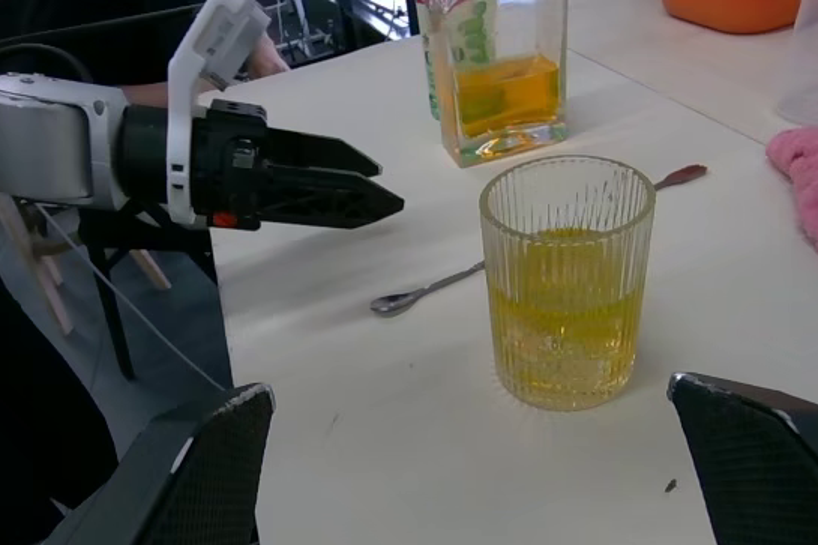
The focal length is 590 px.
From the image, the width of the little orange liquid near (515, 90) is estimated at 4.6 cm.
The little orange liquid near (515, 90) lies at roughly 43.3 cm from the camera.
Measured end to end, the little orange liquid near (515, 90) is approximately 7.7 cm.
